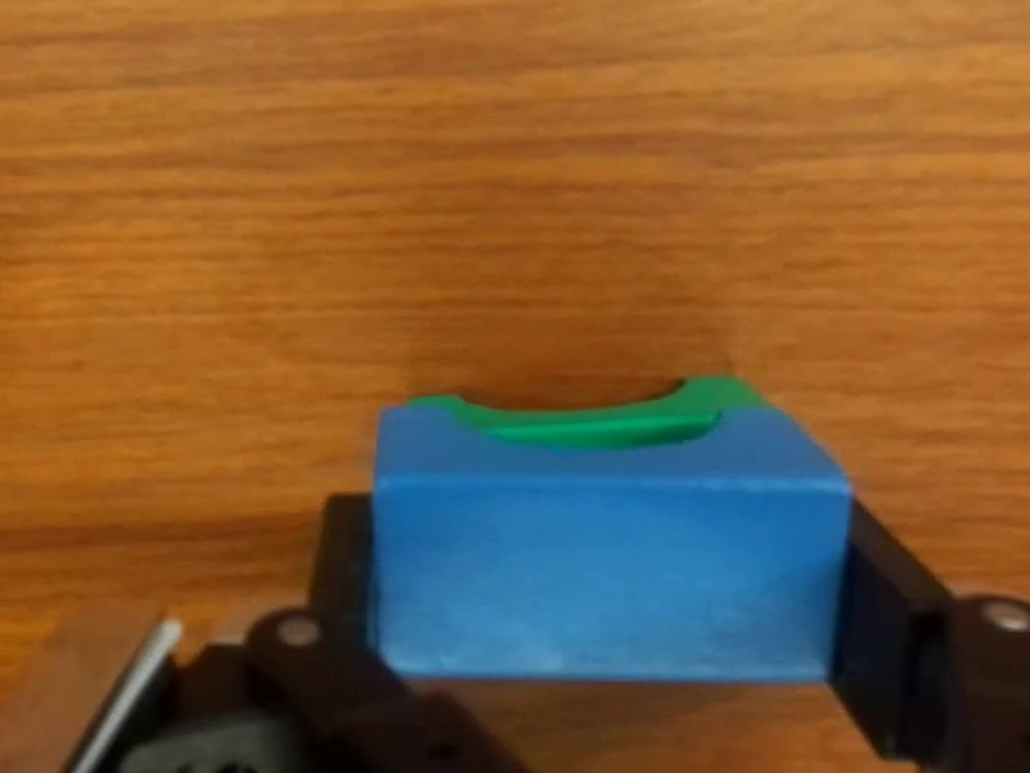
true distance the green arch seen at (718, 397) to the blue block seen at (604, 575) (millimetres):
53
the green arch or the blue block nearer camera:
blue block
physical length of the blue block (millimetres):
63
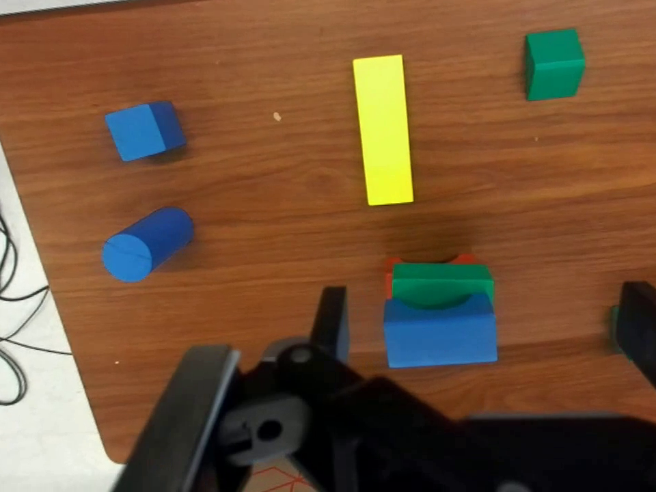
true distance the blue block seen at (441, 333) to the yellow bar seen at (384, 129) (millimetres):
128
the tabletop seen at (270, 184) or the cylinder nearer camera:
cylinder
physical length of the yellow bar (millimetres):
90
